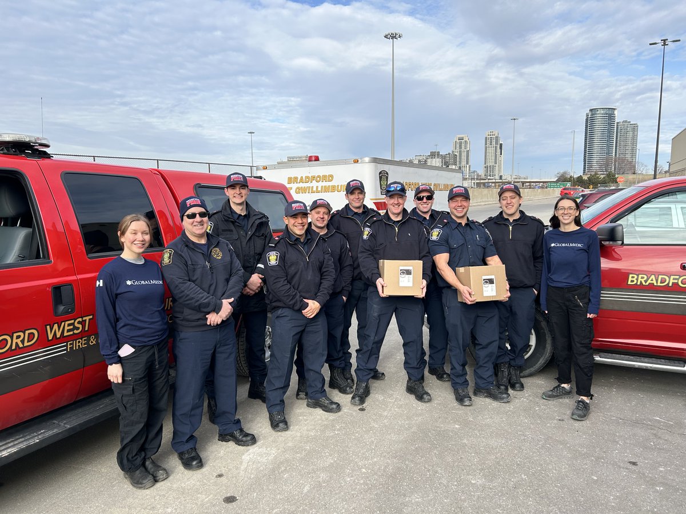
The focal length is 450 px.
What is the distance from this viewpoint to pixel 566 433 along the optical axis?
10.8ft

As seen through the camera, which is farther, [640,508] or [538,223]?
[538,223]

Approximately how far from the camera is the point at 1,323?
2.25 metres

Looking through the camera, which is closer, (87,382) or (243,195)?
(87,382)

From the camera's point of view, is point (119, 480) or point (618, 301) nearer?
point (119, 480)

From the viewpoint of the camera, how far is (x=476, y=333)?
3.93 metres

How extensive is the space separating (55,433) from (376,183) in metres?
9.07

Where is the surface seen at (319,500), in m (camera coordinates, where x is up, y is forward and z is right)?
(-1.38, 2.55, -0.13)

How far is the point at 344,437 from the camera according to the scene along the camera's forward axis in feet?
10.7

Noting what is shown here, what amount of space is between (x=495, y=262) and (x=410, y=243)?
738 mm

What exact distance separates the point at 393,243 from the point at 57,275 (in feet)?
8.03

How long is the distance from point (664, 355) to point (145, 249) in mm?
4137

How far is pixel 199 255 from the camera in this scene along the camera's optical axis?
2.92 metres

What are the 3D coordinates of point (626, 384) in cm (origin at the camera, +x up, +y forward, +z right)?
(-117, 412, 259)

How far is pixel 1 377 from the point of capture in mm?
2281

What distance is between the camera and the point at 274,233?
185 inches

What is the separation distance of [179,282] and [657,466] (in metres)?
3.21

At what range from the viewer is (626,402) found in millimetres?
3764

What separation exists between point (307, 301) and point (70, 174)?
1.82 meters

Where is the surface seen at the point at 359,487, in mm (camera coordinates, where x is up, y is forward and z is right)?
(-1362, 2662, 96)

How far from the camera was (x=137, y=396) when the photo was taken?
2598 mm
